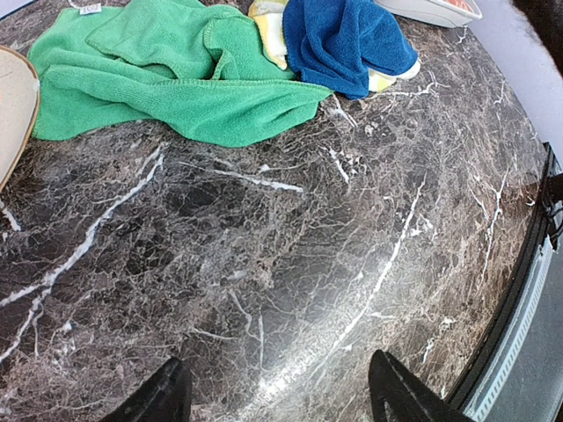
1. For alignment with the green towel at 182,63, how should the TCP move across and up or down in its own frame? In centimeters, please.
8.1 left / 11.0 up
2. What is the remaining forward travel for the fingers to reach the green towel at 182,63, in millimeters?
193
